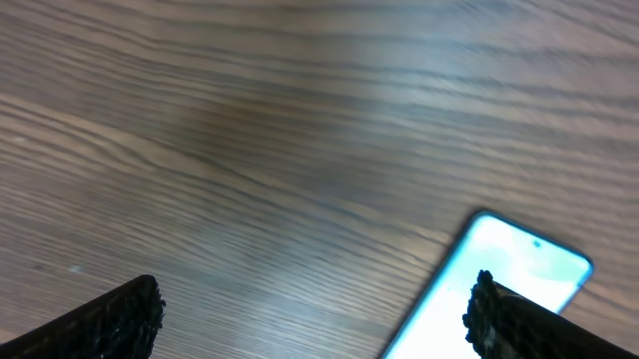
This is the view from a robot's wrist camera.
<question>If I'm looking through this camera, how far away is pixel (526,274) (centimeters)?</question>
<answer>18.2 cm</answer>
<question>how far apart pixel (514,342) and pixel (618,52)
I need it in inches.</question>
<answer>6.2 in</answer>
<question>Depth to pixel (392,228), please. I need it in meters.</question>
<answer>0.186 m</answer>
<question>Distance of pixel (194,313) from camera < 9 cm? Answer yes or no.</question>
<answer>no</answer>
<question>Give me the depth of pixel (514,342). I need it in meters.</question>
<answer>0.079 m</answer>
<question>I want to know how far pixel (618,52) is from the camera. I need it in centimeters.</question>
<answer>15.4 cm</answer>
